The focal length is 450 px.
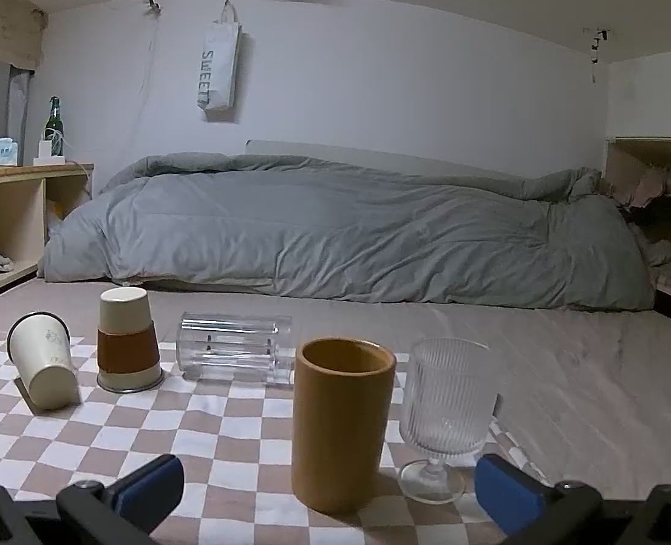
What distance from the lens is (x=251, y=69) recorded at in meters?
1.439

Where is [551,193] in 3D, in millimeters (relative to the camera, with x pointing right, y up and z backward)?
(799, 319, -1549)

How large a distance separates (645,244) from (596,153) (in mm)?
431

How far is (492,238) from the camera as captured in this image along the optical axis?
1.299 metres

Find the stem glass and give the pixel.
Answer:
(444, 417)

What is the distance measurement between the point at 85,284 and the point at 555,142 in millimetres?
1676

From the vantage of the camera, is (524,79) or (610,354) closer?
(610,354)

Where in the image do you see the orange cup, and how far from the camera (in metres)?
(340, 422), 0.290 metres

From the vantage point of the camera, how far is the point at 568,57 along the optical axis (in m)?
1.500

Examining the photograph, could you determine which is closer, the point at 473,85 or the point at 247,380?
the point at 247,380

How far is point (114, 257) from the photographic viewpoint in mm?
1100

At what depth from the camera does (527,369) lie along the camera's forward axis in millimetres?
797

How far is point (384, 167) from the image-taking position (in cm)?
152.7

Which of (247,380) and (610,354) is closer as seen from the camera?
(247,380)

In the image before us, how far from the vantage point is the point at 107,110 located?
1413mm

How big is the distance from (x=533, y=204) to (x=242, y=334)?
51.92 inches

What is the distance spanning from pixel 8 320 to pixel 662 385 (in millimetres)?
1342

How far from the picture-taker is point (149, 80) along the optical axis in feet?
4.618

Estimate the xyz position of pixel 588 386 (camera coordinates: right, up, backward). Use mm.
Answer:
(471, -194, -725)
